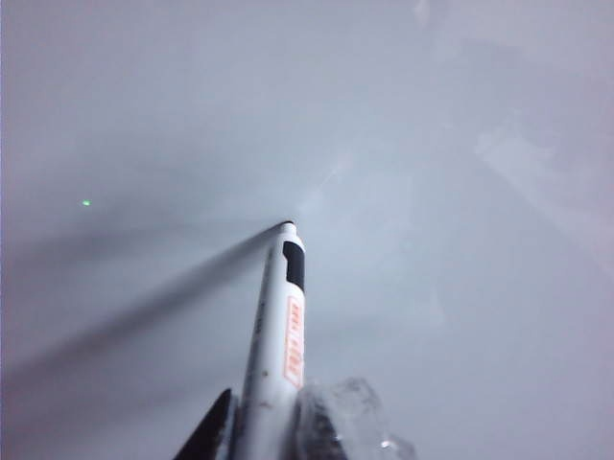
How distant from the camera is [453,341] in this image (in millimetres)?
220

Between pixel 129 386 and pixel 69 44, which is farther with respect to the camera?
pixel 129 386

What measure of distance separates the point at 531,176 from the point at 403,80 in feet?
0.22

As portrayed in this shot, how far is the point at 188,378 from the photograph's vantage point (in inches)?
9.25

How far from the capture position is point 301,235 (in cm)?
20.2

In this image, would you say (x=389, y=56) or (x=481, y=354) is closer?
(x=389, y=56)

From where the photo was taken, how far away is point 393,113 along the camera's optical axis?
0.577 ft

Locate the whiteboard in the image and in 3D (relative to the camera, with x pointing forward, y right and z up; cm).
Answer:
(432, 143), at (17.9, 4.9, 3.5)

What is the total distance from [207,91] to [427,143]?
0.09 metres

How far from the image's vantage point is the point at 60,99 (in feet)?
0.60

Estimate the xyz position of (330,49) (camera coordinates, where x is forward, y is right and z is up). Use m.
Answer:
(0.168, 0.007, 0.069)

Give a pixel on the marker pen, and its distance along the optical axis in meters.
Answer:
(279, 326), 0.116 meters

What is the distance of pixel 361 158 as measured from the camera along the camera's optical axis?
0.608ft

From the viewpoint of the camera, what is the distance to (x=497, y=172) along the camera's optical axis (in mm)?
181

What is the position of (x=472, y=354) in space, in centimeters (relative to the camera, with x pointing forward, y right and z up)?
(22.1, 8.1, -6.3)

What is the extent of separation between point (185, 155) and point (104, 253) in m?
0.07

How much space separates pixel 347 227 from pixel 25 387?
0.648ft

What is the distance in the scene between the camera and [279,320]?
0.390ft
